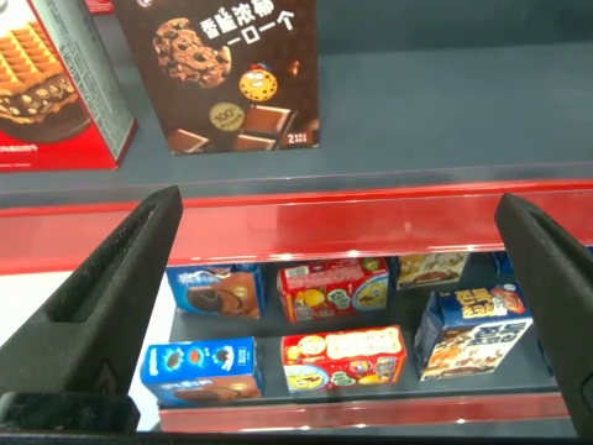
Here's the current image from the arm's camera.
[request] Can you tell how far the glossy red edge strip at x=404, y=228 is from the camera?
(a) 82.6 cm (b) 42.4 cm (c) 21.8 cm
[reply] (c) 21.8 cm
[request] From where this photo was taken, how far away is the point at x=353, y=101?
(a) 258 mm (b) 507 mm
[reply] (a) 258 mm
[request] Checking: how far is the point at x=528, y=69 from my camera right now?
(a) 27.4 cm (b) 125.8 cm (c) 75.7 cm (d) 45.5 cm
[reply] (a) 27.4 cm
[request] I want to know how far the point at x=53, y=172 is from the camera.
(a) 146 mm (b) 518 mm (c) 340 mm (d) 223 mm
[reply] (d) 223 mm
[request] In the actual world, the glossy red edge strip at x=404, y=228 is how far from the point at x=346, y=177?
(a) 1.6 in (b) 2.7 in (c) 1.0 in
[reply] (a) 1.6 in
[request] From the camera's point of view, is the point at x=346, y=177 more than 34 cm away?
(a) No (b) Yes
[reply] (a) No
